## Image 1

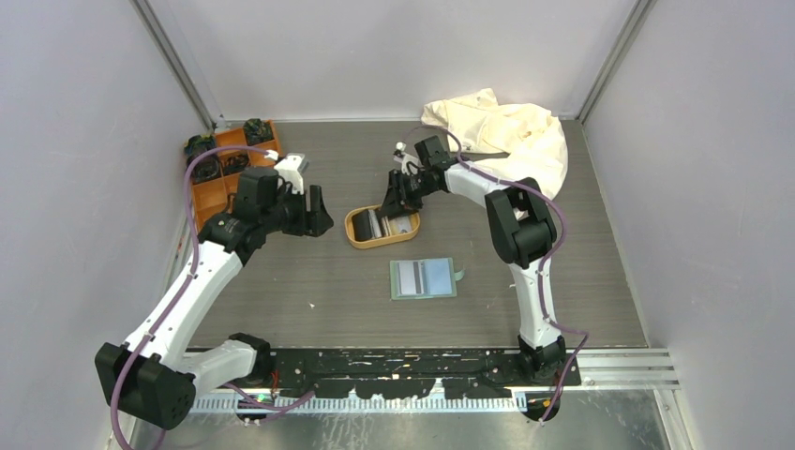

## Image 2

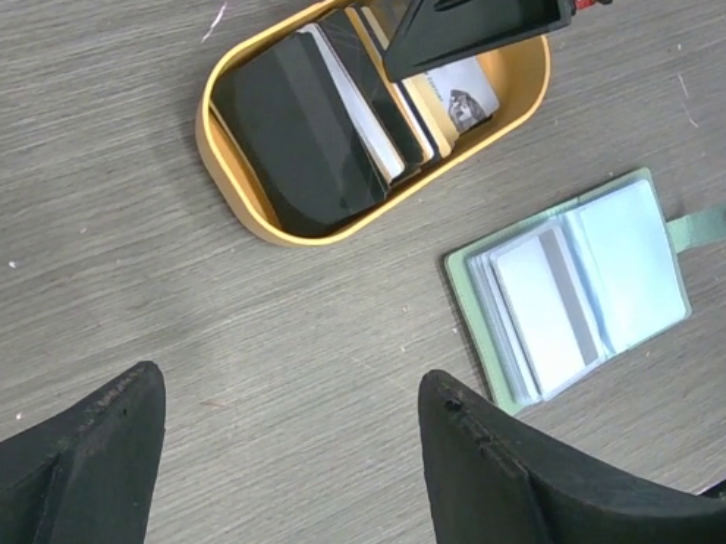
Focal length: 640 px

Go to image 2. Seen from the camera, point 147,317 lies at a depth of 31.1 centimeters.
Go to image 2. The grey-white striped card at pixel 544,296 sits 38.2 centimeters from the camera.
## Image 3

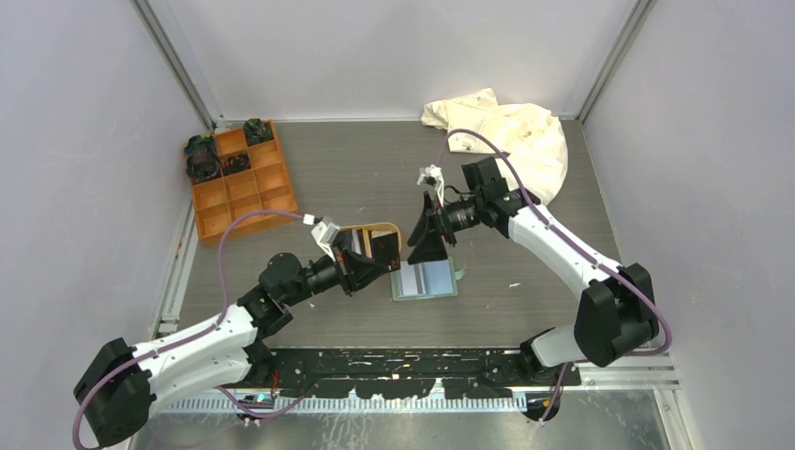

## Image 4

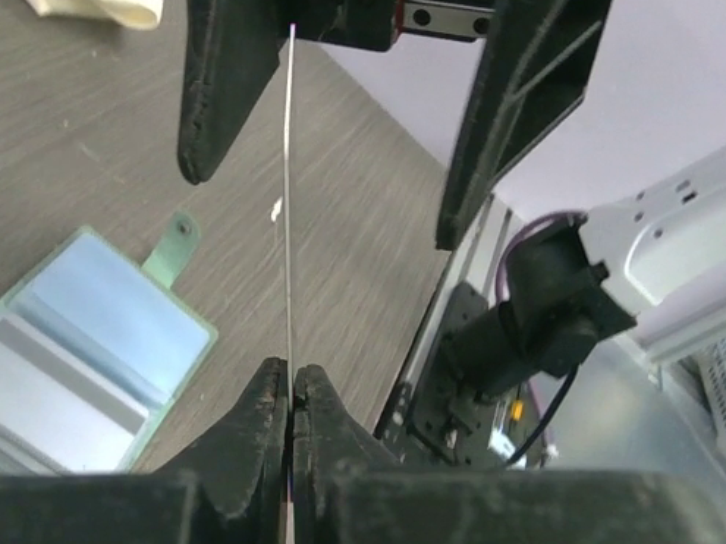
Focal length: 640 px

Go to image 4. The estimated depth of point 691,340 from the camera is 75.9 centimeters.
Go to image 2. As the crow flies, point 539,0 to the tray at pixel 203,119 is 15.3 centimeters.
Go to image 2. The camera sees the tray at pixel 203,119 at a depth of 29.4 centimeters.
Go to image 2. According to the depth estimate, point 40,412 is 29.0 centimeters from the camera.
